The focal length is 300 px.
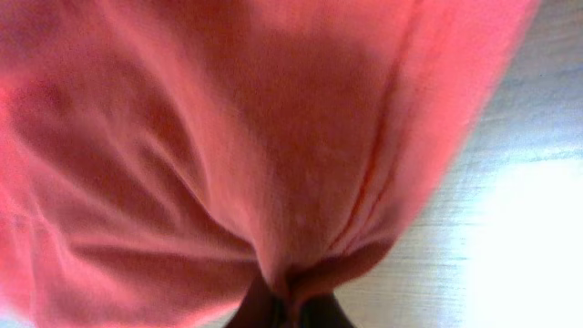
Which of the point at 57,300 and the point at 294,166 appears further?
the point at 57,300

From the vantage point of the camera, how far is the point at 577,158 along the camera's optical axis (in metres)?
0.063

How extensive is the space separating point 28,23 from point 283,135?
95 mm

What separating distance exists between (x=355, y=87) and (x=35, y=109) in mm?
122

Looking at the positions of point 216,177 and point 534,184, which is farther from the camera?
point 216,177

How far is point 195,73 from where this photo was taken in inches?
3.52

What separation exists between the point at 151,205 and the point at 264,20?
8.0cm

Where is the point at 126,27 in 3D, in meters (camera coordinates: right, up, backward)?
(-0.051, 0.042, -0.091)

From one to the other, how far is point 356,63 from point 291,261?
0.200ft

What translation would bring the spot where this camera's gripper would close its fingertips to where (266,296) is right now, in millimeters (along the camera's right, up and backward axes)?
(-5, 5, 29)

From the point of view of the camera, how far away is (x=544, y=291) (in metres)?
0.078

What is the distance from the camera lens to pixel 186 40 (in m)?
0.087

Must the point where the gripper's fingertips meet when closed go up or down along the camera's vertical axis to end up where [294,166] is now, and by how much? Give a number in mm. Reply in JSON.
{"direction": "up", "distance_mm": 34}

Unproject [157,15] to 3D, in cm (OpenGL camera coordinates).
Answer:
(-3.9, 4.3, -8.6)

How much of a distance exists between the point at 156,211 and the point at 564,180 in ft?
0.407

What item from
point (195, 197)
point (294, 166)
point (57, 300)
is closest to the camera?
point (294, 166)

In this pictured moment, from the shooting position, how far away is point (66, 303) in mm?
160

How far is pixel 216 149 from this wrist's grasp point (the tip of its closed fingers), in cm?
4.6

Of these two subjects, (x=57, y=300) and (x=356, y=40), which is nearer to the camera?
(x=356, y=40)

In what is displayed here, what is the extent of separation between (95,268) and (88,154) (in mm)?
58

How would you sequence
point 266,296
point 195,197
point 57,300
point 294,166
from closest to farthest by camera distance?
point 266,296 → point 294,166 → point 195,197 → point 57,300

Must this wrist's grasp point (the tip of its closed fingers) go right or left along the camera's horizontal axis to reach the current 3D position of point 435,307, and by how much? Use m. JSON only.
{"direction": "right", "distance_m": 0.046}

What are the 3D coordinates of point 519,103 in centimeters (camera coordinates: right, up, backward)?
(5.0, 1.3, -6.3)

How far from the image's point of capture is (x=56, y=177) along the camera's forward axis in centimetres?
12.3

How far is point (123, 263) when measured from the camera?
13.1 centimetres

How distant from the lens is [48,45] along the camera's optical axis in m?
0.102

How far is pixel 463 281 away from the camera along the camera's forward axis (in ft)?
0.279
